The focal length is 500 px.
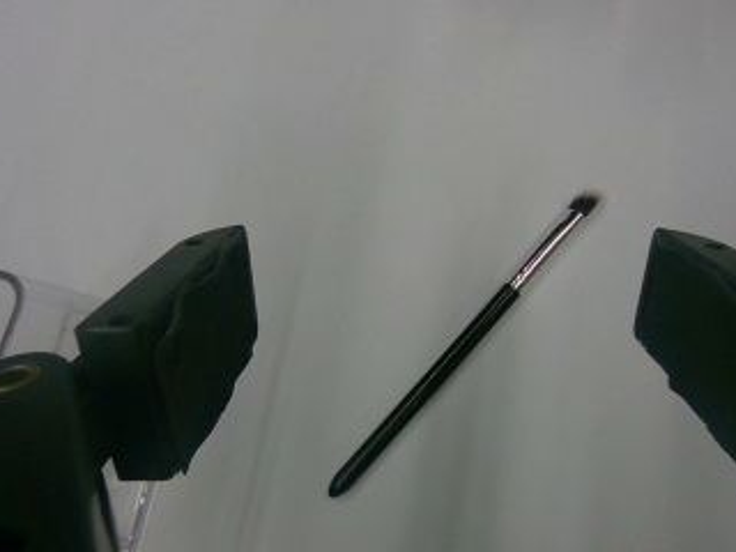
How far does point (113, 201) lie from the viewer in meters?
0.231

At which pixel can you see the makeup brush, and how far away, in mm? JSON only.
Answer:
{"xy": [468, 346], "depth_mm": 190}

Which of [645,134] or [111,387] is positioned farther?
[645,134]

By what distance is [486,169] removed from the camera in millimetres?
206

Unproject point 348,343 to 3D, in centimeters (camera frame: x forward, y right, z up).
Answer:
(19.9, -0.7, -2.7)

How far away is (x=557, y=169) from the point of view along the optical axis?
0.660ft

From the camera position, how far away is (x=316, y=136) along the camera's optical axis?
0.222 meters

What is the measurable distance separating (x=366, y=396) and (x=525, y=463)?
64 mm

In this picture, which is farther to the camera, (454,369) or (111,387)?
(454,369)

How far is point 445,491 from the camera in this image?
0.181 metres

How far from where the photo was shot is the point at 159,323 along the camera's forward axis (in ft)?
0.242

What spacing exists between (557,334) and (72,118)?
9.36 inches

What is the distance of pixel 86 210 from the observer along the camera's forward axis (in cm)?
23.2

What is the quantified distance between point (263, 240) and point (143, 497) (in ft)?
0.356

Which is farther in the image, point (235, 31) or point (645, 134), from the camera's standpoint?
point (235, 31)

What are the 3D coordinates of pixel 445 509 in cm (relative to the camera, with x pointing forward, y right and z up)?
(17.9, 2.8, -8.5)

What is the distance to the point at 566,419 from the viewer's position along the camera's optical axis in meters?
0.179

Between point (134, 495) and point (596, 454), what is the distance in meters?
0.170
